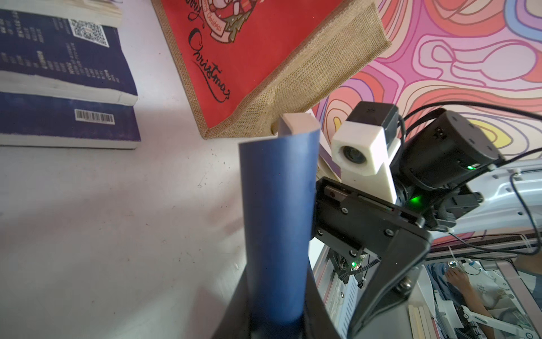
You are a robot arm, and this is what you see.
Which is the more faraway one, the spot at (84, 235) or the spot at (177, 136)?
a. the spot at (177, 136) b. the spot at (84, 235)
a
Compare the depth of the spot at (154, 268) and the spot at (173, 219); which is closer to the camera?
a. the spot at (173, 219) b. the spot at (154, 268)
b
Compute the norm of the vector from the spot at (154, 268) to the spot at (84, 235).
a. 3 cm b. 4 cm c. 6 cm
c
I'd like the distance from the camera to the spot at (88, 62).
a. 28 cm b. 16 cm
b
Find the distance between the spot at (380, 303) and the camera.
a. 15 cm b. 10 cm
a
